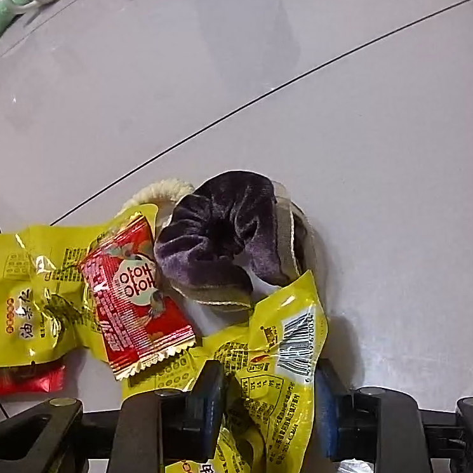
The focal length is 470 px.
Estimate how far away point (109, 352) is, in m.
0.20
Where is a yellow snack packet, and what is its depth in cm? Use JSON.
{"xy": [268, 358], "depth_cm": 15.1}
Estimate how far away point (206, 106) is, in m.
0.29
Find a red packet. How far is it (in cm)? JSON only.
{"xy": [144, 327], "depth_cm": 20.0}
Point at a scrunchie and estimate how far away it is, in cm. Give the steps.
Position in the image: (239, 212)
Edges: (172, 282), (291, 203)
Apparent span = √((291 − 172)² + (282 − 203)²) = 143 px
Real span ≈ 5.8 cm
Distance = focal length × real span / apparent span = 470 × 5.8 / 143 = 19.1 cm
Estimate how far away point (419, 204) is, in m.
0.21
